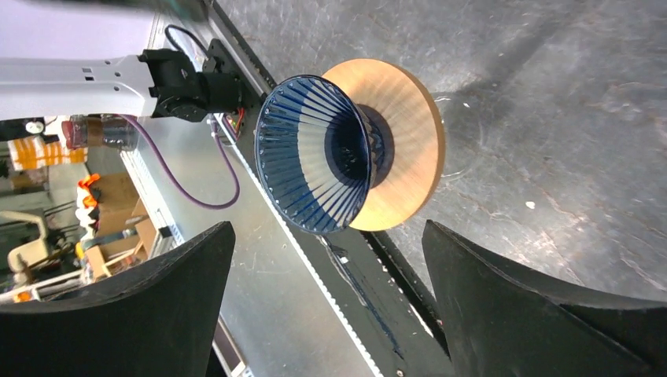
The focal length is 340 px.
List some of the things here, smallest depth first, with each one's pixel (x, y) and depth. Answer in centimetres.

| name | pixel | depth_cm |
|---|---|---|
| round wooden board | [412, 116] | 20.8 |
| blue ribbed glass | [316, 156] | 25.6 |
| cardboard box | [119, 197] | 268.2 |
| beige chair | [35, 251] | 447.1 |

